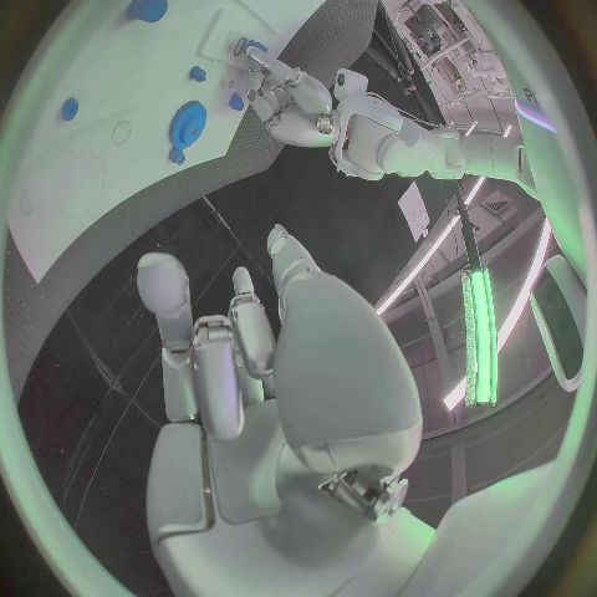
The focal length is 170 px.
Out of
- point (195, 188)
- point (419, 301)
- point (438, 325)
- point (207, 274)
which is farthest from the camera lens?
point (419, 301)

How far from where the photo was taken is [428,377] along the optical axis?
2.089 m

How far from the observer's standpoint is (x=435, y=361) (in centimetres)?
200.7

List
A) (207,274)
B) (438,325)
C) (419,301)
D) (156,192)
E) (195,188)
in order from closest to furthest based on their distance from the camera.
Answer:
(156,192) → (195,188) → (207,274) → (438,325) → (419,301)

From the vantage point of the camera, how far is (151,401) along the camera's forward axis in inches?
19.13

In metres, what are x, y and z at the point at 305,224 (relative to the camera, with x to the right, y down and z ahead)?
(0.074, -0.360, 0.985)

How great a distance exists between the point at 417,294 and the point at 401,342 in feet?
2.225

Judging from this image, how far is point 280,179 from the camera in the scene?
87.1 centimetres

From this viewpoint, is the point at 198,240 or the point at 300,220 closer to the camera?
the point at 198,240

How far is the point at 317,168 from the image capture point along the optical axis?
84.4 centimetres

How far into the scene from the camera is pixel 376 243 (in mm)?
1032

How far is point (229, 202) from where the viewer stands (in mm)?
906

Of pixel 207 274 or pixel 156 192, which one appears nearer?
pixel 156 192

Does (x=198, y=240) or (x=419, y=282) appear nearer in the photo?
(x=198, y=240)

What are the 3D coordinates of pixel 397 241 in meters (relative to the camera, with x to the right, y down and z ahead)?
(0.734, -0.318, 1.027)

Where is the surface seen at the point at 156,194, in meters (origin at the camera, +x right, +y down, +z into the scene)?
(-0.234, -0.142, 0.209)

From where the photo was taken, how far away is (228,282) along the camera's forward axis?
85.7cm

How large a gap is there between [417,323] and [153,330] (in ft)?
10.023

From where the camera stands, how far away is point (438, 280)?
231.2cm

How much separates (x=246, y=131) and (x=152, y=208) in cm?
25.6

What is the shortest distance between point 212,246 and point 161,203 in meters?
0.663

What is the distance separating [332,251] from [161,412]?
114.9cm

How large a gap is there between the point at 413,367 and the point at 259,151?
3.056 meters
